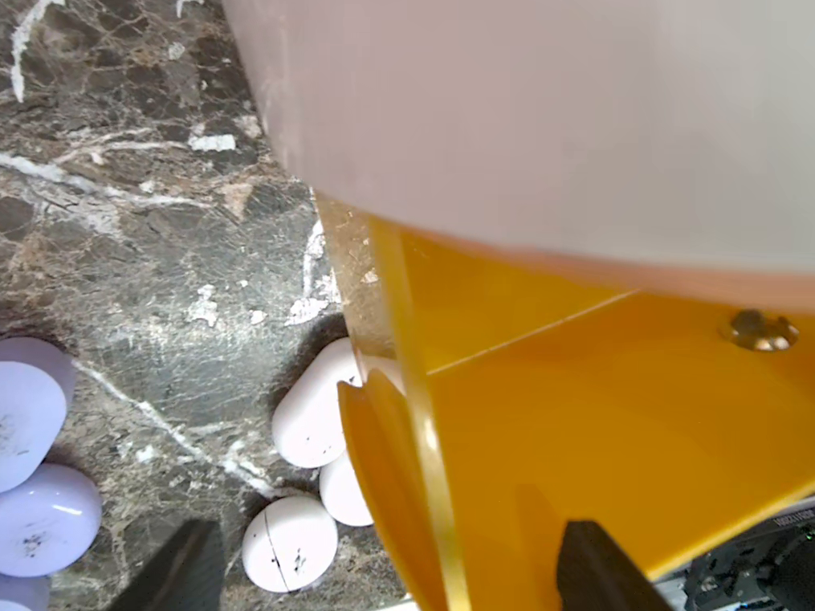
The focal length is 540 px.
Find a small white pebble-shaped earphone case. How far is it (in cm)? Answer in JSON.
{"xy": [291, 534], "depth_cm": 27.4}
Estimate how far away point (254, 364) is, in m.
0.26
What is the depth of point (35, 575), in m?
0.24
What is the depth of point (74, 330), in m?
0.23
